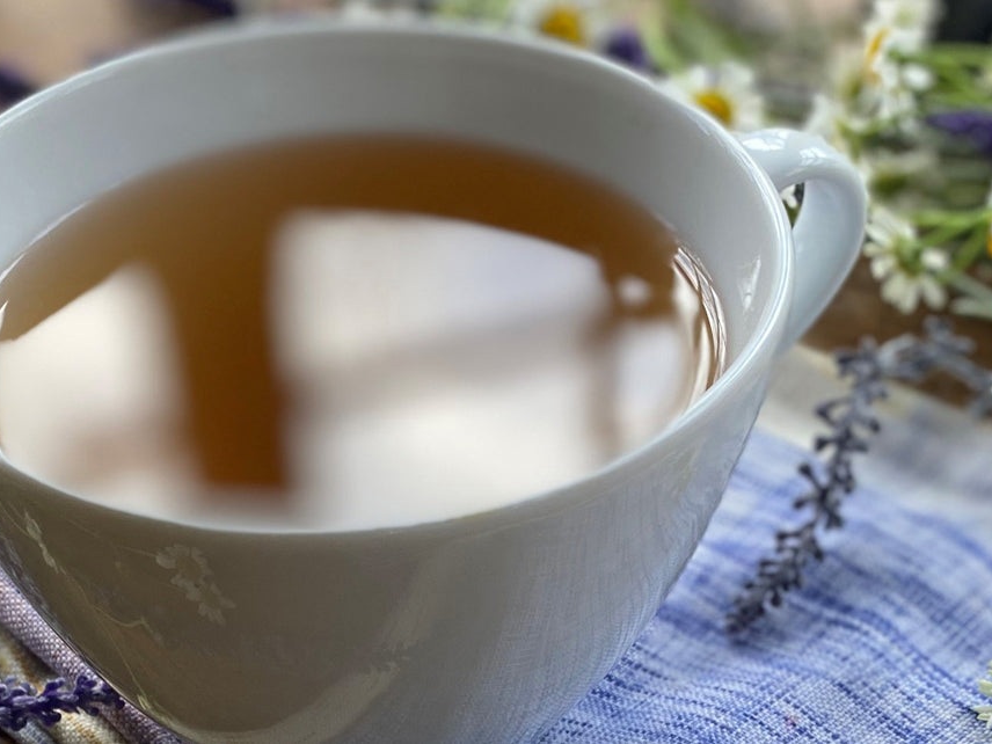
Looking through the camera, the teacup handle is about 11.1 in away.
